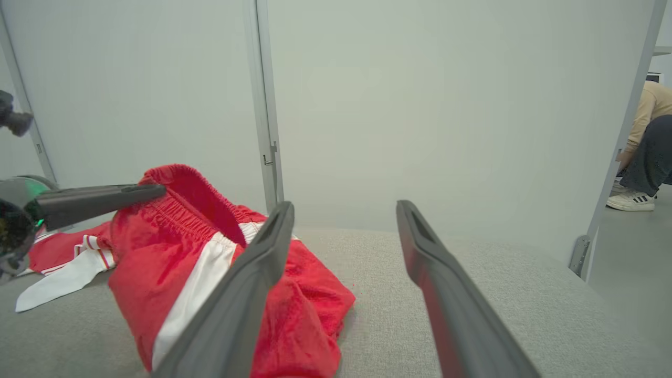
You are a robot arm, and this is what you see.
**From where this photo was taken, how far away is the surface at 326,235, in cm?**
approx. 49.5 centimetres

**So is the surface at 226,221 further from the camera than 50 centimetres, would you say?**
no

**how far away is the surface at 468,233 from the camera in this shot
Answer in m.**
approx. 0.758 metres

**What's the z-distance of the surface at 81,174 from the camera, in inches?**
approx. 37.2 inches

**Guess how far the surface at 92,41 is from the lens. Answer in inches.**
approx. 30.8 inches

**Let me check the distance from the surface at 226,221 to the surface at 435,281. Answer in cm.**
approx. 21.6 centimetres

